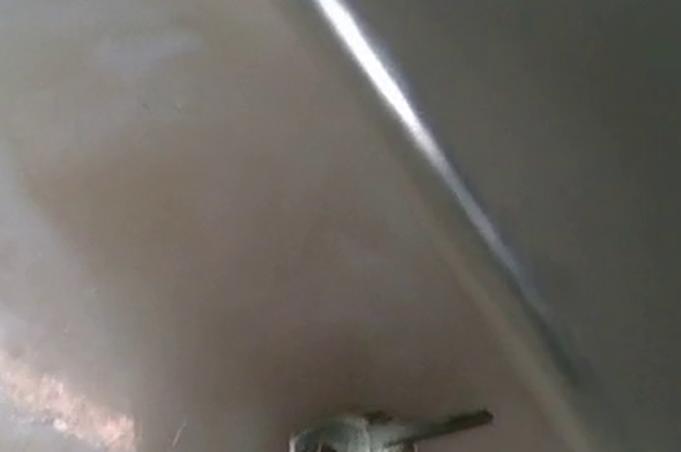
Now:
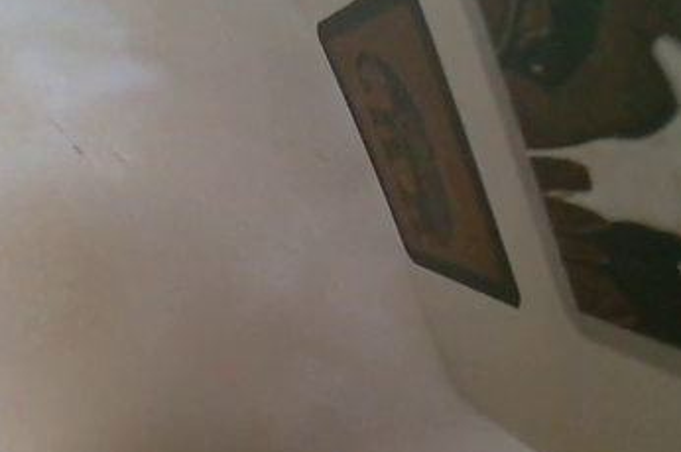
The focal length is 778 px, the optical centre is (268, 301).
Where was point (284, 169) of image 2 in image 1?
[299, 93]
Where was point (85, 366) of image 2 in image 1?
[173, 267]
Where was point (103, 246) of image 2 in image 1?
[172, 174]
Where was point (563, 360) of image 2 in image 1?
moved
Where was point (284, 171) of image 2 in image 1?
[299, 94]
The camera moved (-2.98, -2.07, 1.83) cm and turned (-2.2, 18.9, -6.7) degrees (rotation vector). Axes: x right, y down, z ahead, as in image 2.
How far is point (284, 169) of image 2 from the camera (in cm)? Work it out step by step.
Match in image 1: (299, 93)
Lens distortion: small
Without the rotation = (299, 93) rotated by (2.2, -18.9, 6.7) degrees = (63, 42)
Shift in x = 63 - 284 = -221 px
Pixels from centre = 63 - 268 = -205 px
Depth = (focal length * move right - pixels from centre * move ahead) / shift = (778 * (-2.98) - (-205) * 1.83) / (-221) = (-2318.44 - (-375.15)) / (-221) = -1943.29 / (-221) = 8.8 cm
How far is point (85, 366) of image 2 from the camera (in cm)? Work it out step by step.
Match in image 1: (173, 267)
Lens distortion: small
Without the rotation = (173, 267) rotated by (2.2, -18.9, 6.7) degrees = (-102, 204)
Shift in x = -102 - 85 = -187 px
Pixels from centre = -102 - 268 = -370 px
Depth = (focal length * move right - pixels from centre * move ahead) / shift = (778 * (-2.98) - (-370) * 1.83) / (-187) = (-2318.44 - (-677.1)) / (-187) = -1641.34 / (-187) = 8.8 cm
